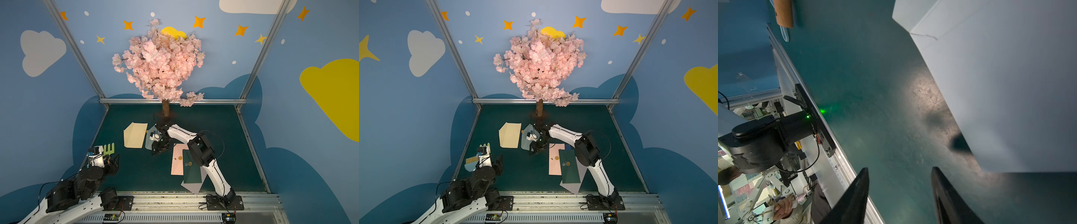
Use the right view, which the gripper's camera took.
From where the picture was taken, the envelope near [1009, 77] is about 7 centimeters away.
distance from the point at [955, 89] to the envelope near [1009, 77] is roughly 3 centimeters
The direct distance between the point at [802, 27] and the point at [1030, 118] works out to 33 centimeters.
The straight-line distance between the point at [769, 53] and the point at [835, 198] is 56 centimeters.
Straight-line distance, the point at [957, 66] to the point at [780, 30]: 45 centimeters.
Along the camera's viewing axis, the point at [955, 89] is 9 centimeters out.
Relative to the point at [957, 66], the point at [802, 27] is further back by 15 centimeters.
